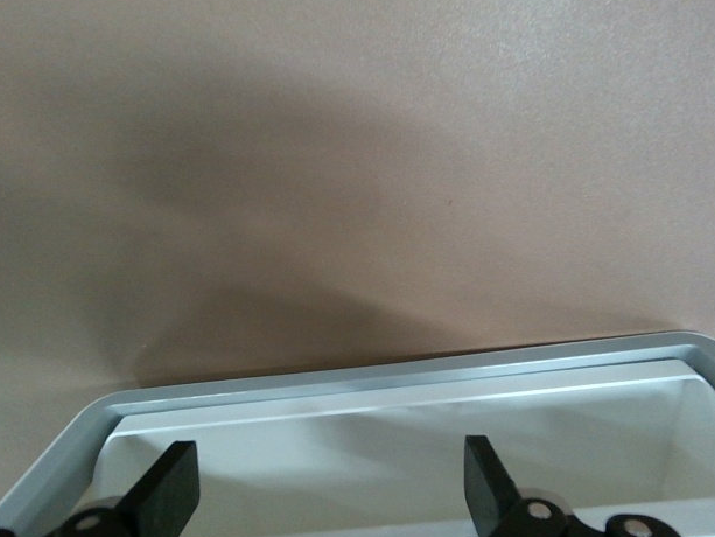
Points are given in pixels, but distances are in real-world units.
<question>How far do you reckon the spot at (554, 195) is from the spot at (434, 179)? Tell me briefly.</question>
<answer>roughly 47 mm</answer>
<question>How far do you reckon the spot at (6, 398) is from the spot at (629, 176)? Tell me briefly.</question>
<answer>roughly 304 mm</answer>
<question>How far do you reckon the spot at (229, 50) is from the spot at (516, 291)? Tell me briefly.</question>
<answer>roughly 144 mm</answer>
